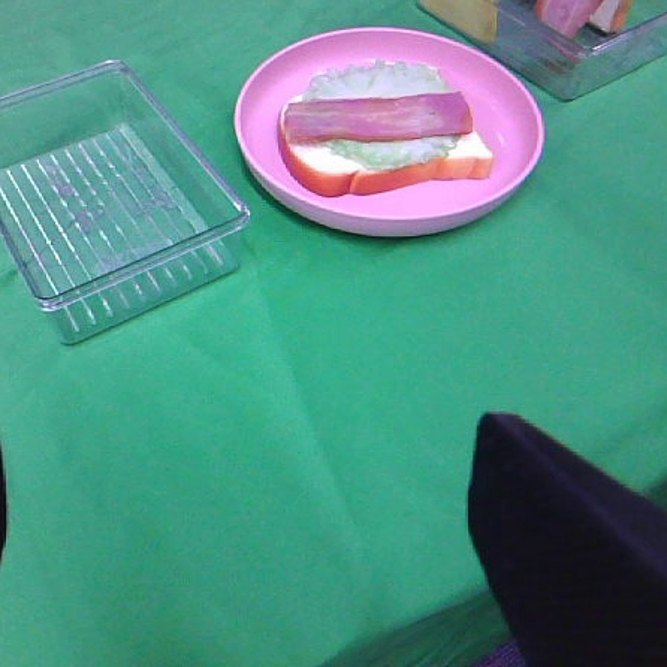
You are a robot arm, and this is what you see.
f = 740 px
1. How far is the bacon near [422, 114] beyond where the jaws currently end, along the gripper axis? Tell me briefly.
About 0.415 m, forward only.
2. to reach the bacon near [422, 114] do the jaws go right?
Yep.
